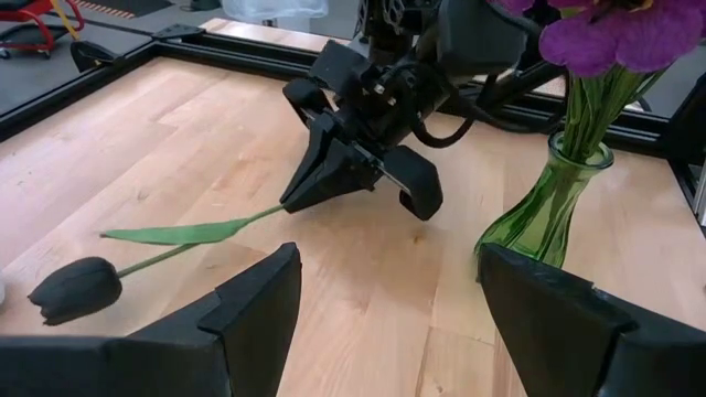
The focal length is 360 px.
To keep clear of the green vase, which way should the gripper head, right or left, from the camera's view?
left

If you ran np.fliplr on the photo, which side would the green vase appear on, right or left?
left

